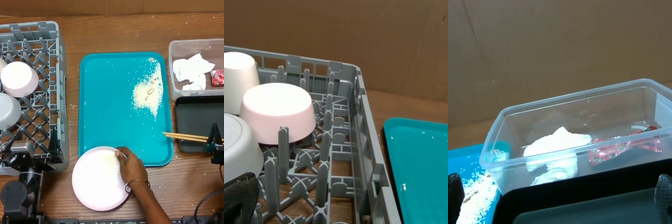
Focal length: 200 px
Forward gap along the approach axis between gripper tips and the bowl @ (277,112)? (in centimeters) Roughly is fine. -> Approximately 17 centimetres
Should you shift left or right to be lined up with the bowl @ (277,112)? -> Left
